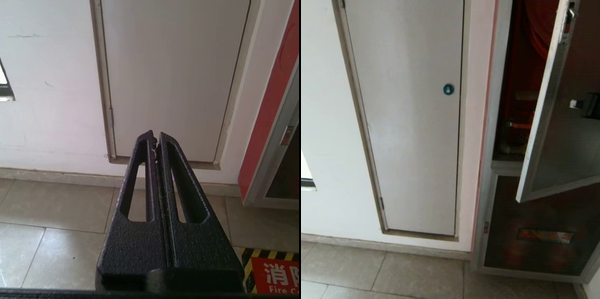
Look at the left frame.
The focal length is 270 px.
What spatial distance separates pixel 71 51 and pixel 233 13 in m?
0.60

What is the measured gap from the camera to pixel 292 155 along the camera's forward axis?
1.05 meters

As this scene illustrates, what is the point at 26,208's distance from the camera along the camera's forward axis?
1418mm

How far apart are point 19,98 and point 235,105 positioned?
95.2 centimetres

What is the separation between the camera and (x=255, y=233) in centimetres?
132.9

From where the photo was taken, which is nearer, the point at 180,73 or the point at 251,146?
the point at 180,73

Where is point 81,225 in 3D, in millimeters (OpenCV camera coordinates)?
(-340, 381, 1344)

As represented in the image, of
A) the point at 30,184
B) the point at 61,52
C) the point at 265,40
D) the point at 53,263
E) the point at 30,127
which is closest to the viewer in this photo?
the point at 265,40

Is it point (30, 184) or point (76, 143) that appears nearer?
point (76, 143)

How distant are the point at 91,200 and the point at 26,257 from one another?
1.368ft

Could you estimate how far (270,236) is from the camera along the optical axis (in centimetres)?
131.5

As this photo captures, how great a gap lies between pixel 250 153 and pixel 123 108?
0.59m

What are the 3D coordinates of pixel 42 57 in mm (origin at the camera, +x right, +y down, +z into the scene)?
(-428, -369, 1061)

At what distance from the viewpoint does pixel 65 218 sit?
4.500 ft

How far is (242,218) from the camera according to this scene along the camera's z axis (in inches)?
54.78

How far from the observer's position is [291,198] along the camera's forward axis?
1.21 m

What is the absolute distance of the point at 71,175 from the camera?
4.935 feet

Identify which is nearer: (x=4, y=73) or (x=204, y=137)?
(x=4, y=73)

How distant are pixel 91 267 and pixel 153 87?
0.83 metres

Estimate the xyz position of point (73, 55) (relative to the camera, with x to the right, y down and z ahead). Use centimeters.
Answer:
(-30.0, -37.0, 104.7)

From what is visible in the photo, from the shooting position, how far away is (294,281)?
3.815 feet

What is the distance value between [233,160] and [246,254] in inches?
16.98

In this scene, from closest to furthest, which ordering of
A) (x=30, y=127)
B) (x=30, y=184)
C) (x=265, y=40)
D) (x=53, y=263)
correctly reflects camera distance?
(x=265, y=40)
(x=53, y=263)
(x=30, y=127)
(x=30, y=184)
